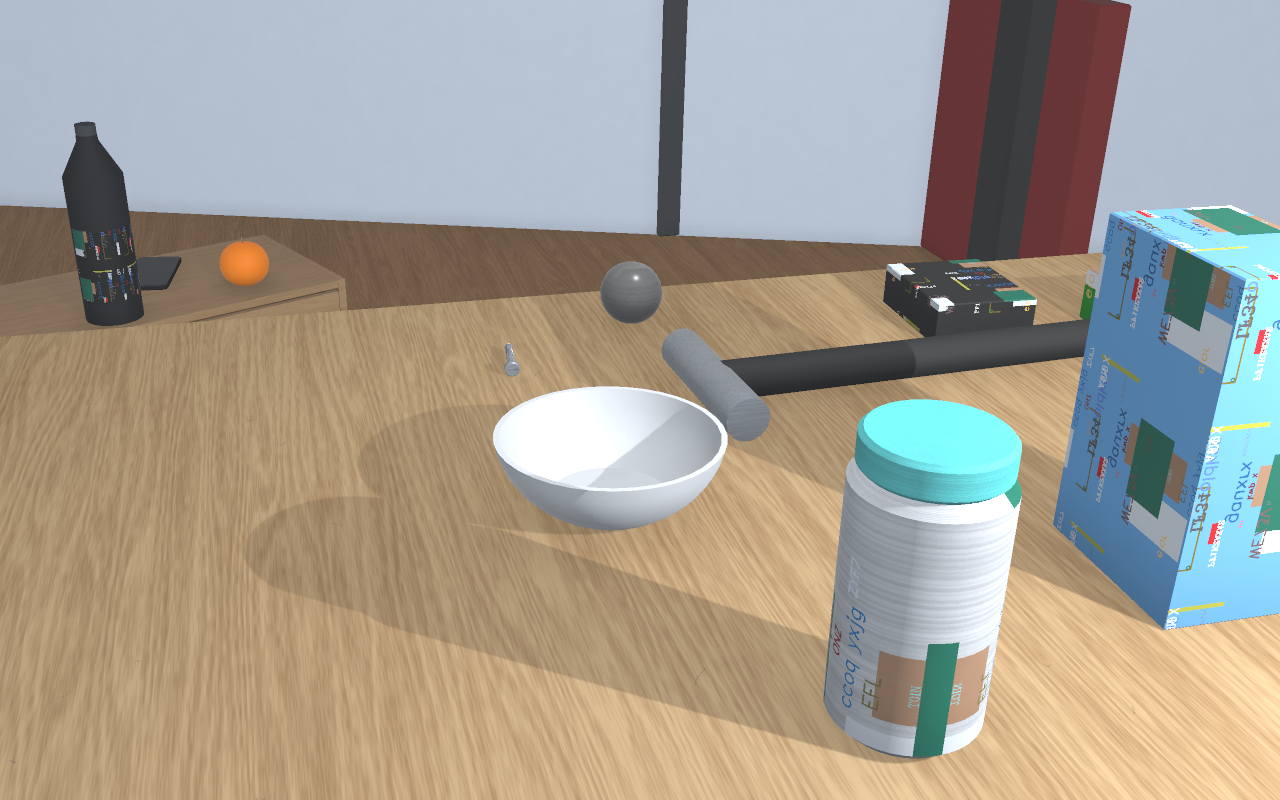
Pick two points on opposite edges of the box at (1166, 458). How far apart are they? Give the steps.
Actual span ~ 18.7 cm
Edges: (1166, 209), (1166, 629)
Span in pixels = 629 - 209 = 420 px
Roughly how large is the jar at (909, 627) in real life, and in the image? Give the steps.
Actual span ~ 13.4 cm
Edges: (888, 754), (947, 401)
Span in pixels = sqrt((947 - 888)**2 + (754 - 401)**2) = 358 px
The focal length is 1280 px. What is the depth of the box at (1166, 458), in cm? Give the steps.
Depth = focal length * actual span / span in pixels = 1280 * 18.7 / 420 = 57.0 cm
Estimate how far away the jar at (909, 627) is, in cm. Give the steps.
Depth = focal length * actual span / span in pixels = 1280 * 13.4 / 358 = 47.9 cm
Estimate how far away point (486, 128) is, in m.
4.04
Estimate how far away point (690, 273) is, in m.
3.81
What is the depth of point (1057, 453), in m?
0.72
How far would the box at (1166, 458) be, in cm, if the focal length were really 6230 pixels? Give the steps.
Depth = focal length * actual span / span in pixels = 6230 * 18.7 / 420 = 277.4 cm
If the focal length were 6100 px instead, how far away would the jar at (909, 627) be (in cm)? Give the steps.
Depth = focal length * actual span / span in pixels = 6100 * 13.4 / 358 = 228.3 cm
